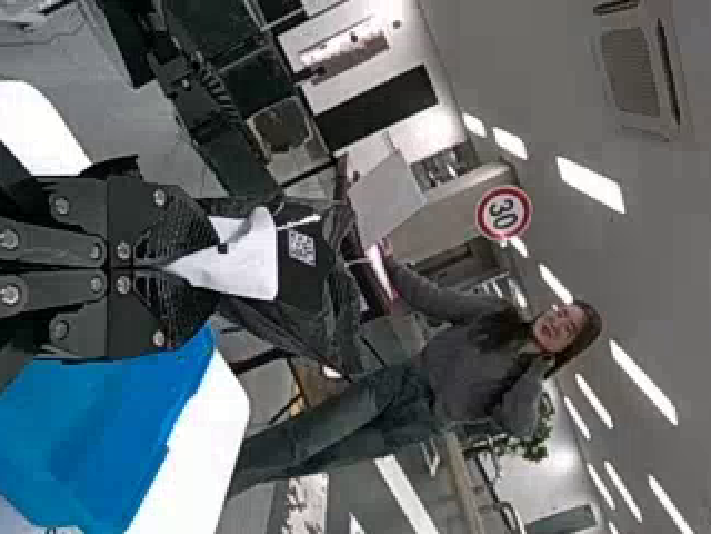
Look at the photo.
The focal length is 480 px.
- Guess how far the point at (707, 223) is from the lens. [meters]
- Around 2.82 meters
- If I'm looking through this camera, how far away is the point at (605, 245)? [meters]
- Around 4.35 meters
- What's nearer the camera in this picture, the point at (147, 139) or the point at (81, 119)?
- The point at (81, 119)
- Checking: how far is the point at (81, 119) from the point at (605, 245)? [meters]
- Around 4.17 meters
- Report the depth value at the point at (572, 45). [meters]
- Around 3.55 meters
- Is the gap between the camera and the point at (69, 56) smaller than 1 meter?
- No
- does the camera sit more than 14 meters from the point at (541, 199)
- No
